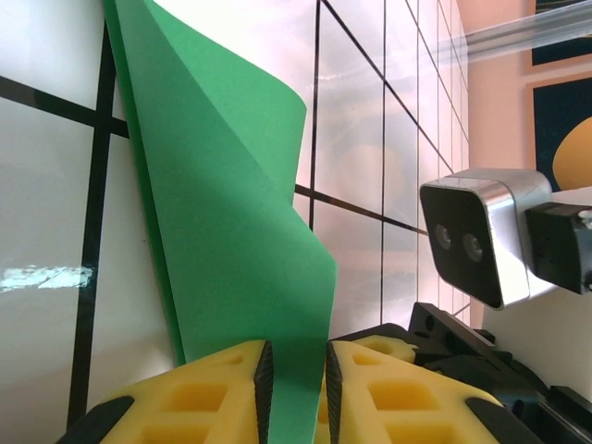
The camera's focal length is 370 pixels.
> In this image, which is closer: point (x=474, y=39) or point (x=151, y=232)? Answer in a sentence.
For point (x=474, y=39) versus point (x=151, y=232), closer to the camera is point (x=151, y=232).
> Please verify whether the lens is less than 7 in from the curved sheet at pixel (x=231, y=231). Reply YES or NO.
YES
> Point (x=474, y=39) to the curved sheet at pixel (x=231, y=231), how far? Answer in a sentence.
The 3D distance between point (x=474, y=39) and the curved sheet at pixel (x=231, y=231) comes to 31.6 in.
> How far away does point (x=150, y=15) sit from the point where this was shot? Answer in a sentence.
Measured from the camera, point (x=150, y=15) is 3.3 in away.
> distance from camera to point (x=447, y=391)? Answer in a sentence.
From where the picture was taken, point (x=447, y=391) is about 2.6 in away.
